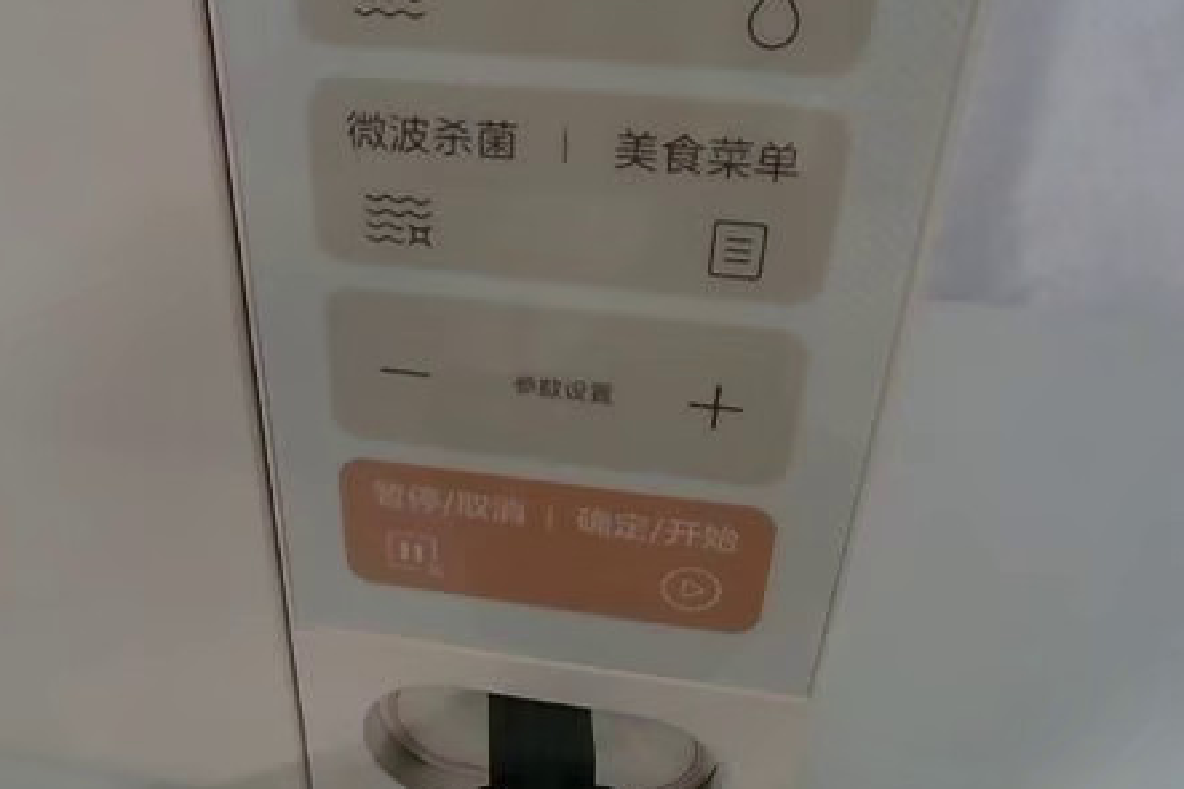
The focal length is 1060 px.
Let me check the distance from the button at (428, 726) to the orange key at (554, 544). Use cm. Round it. 5 cm
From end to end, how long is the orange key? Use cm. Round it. 6 cm
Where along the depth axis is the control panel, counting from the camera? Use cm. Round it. 12 cm
